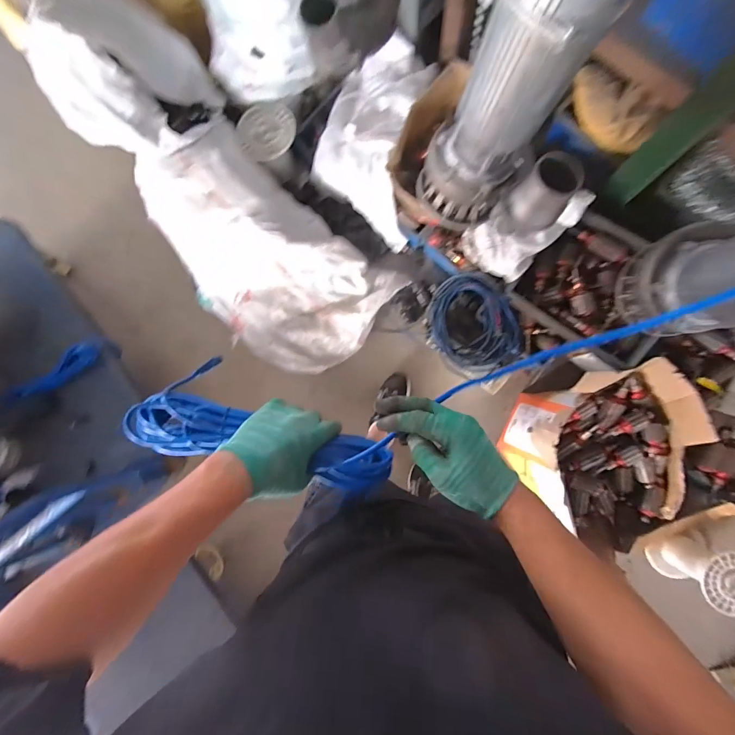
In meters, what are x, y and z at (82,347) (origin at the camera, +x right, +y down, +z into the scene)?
(-1.011, -0.072, 1.268)

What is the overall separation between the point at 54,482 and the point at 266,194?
1.303 metres

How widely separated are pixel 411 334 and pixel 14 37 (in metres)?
1.816

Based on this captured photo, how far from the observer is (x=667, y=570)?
1247 mm

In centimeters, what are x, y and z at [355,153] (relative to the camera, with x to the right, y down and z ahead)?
(-4.2, -73.4, 122.7)

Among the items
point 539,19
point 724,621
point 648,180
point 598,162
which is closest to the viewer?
point 539,19

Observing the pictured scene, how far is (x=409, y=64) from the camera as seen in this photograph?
46.30 inches

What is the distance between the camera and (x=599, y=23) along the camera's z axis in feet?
1.216

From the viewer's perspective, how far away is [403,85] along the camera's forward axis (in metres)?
1.163

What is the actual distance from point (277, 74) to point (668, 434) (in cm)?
169.6

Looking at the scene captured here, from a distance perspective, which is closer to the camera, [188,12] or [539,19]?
[539,19]

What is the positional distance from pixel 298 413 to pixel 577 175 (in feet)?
1.715

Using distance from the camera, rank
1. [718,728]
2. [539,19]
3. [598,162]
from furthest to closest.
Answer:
[598,162]
[539,19]
[718,728]

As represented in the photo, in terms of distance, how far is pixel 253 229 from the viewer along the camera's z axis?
121.1cm

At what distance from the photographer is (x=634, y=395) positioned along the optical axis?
43.20 inches

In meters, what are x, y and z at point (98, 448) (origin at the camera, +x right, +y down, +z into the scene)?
(-0.949, 0.287, 1.263)

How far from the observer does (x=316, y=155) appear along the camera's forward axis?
1.298 metres

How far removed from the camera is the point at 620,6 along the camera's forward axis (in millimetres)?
367

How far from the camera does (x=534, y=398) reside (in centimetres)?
131.9

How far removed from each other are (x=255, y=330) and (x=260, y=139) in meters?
0.663

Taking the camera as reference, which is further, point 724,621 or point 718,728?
point 724,621

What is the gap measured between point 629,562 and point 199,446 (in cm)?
148.8

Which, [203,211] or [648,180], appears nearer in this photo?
[648,180]
